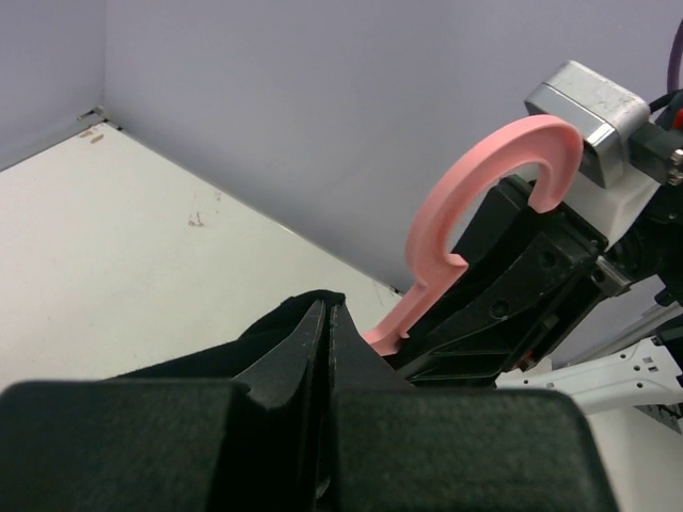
From the spot at (356, 180) to the hook near (437, 219) it is 58.8 centimetres.
Between the spot at (147, 187) and the hook near (437, 219), the one that lies farther from the camera is the spot at (147, 187).
The z-distance from the camera to the spot at (47, 178) is 62.3 centimetres.
The depth of the spot at (515, 70) exceeds that of the spot at (556, 80) by 37.5 centimetres.
Looking through the camera, the spot at (356, 180) is about 71.9 centimetres away.
Of the spot at (555, 41) and the spot at (164, 70), nearest the camera position is the spot at (555, 41).
Straight-line distance, the spot at (147, 187) to the spot at (47, 178): 13.9 centimetres.
